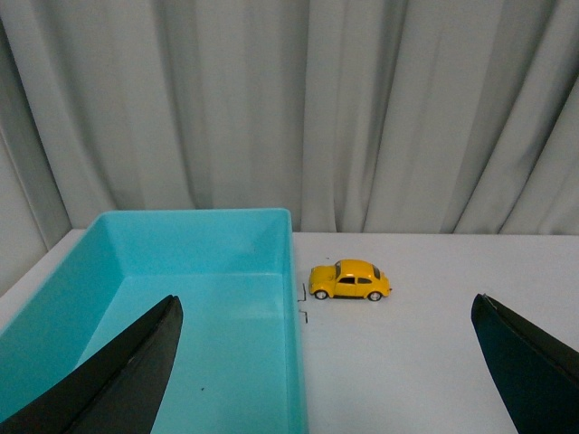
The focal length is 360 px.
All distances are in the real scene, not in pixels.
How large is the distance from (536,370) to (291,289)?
28.3 cm

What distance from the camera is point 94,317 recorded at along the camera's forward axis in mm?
415

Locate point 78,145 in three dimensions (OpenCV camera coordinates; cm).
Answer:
(-29.6, -10.8, 50.3)

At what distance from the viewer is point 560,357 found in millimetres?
74

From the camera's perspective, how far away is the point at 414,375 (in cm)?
37.5

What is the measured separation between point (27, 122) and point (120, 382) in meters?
0.561

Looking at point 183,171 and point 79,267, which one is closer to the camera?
point 79,267

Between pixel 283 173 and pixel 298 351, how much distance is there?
32.4 centimetres

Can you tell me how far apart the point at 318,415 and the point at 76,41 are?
51.0cm

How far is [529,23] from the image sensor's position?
0.431 metres

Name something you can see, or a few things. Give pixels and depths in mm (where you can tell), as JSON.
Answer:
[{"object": "teal bin", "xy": [182, 245]}, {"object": "yellow beetle toy", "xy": [350, 281], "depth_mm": 452}]

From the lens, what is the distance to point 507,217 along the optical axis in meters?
0.590

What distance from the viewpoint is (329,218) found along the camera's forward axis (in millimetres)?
587

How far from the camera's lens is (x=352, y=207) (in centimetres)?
57.7

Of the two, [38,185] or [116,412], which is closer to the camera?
[116,412]

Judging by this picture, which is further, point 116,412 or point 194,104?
point 194,104

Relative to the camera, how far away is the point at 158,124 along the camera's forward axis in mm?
482

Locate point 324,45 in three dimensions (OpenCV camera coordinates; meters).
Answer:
(0.042, -0.209, 0.425)
